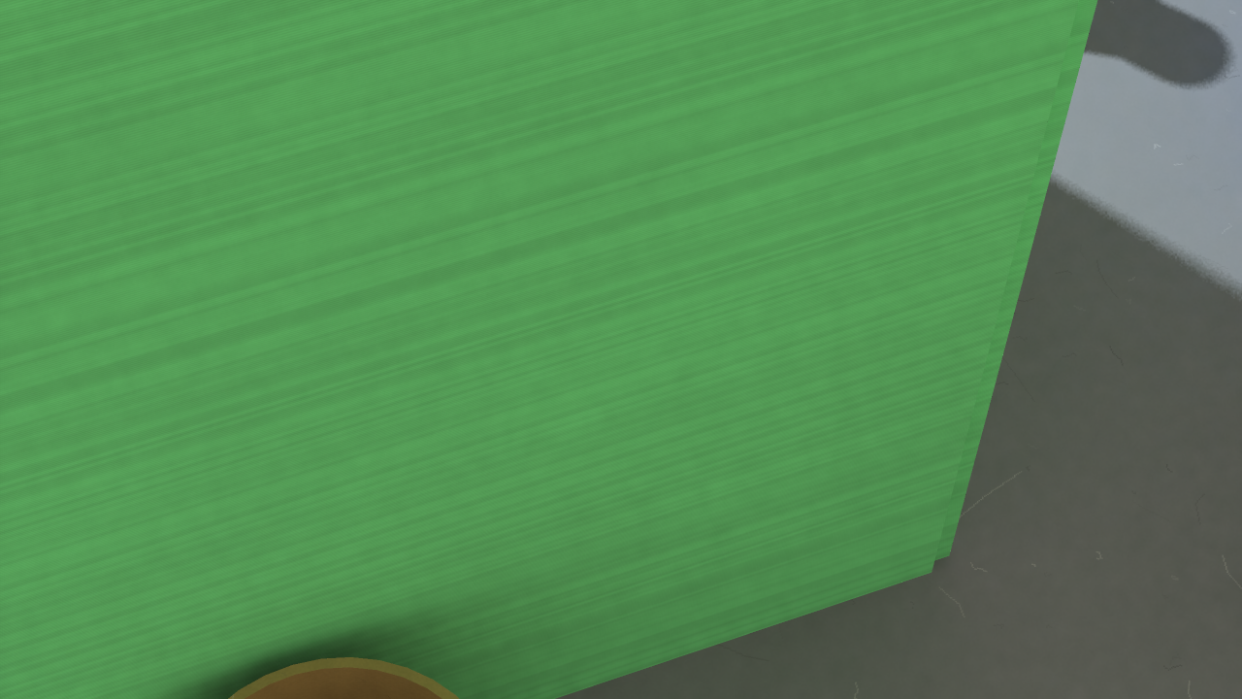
Q: the depth at the spot at pixel 18,205? In mm, please. Leave out the unit.
A: 474
Q: Checking: how far is the spot at pixel 939,406 from my camera right now? In mm, please. Leave out the unit.
A: 683
Q: Where along the depth axis is the spot at pixel 1077,565, counting from the camera? In mm, please. Leave out the unit.
A: 775
